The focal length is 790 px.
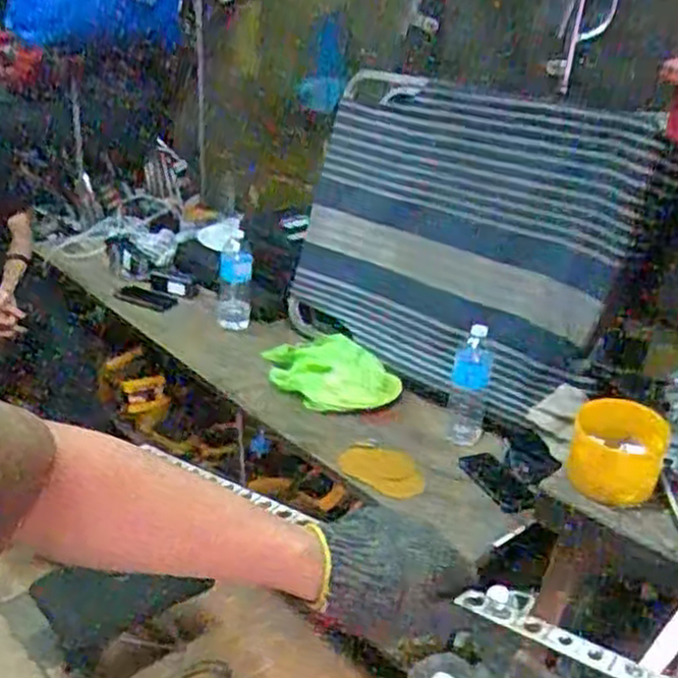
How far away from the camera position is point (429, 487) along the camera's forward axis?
5.170 feet

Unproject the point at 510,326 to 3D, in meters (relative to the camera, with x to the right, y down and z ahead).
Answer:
(0.334, -0.024, 1.544)

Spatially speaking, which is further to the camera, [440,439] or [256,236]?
[256,236]

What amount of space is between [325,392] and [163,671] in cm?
67.1

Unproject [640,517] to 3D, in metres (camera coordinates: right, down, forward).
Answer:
(0.365, 0.217, 0.950)

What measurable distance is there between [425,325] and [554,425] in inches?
14.25

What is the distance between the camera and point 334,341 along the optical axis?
1797mm

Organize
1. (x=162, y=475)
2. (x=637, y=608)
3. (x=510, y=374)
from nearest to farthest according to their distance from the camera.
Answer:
(x=162, y=475) < (x=637, y=608) < (x=510, y=374)

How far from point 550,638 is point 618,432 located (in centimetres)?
51.8

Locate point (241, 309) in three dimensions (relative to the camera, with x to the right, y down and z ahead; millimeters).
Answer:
(-233, -68, 1881)

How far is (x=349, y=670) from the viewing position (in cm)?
164.6

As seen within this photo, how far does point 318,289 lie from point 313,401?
304 millimetres

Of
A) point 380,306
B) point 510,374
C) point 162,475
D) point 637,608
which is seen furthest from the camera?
point 380,306

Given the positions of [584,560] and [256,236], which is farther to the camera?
[256,236]

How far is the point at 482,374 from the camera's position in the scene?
1.621m

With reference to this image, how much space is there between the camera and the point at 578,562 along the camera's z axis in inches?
39.09

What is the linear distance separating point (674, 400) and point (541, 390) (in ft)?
1.314

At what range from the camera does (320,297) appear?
188.5 centimetres

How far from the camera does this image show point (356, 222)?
1.769 meters

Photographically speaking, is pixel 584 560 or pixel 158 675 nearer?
pixel 584 560

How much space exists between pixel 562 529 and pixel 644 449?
150 mm

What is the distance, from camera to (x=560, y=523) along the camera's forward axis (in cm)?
101.6

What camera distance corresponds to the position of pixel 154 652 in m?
1.630
